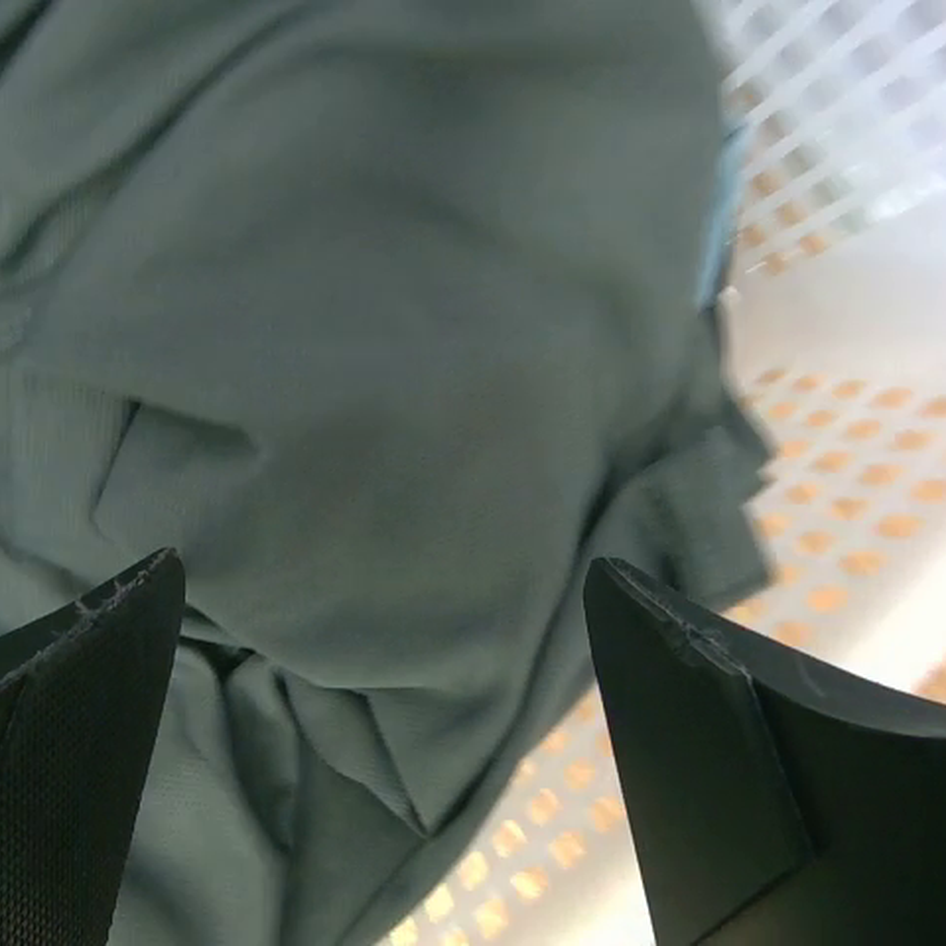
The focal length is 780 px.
Query: 0.08 metres forward along the gripper axis — would that still leave it short of the grey cloth located at (302, 296)? Reply YES or NO.
Result: NO
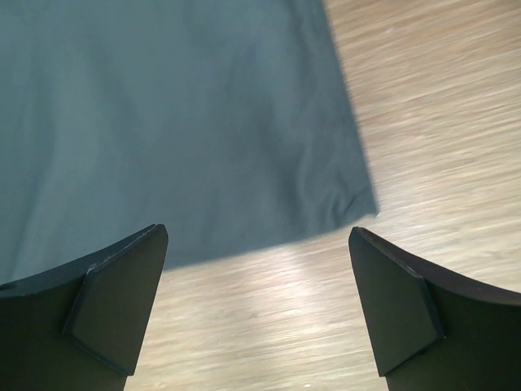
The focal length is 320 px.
Query: 0.08 metres forward along the gripper axis — would that still leave it short of the grey cloth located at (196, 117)? Reply YES or NO.
Result: YES
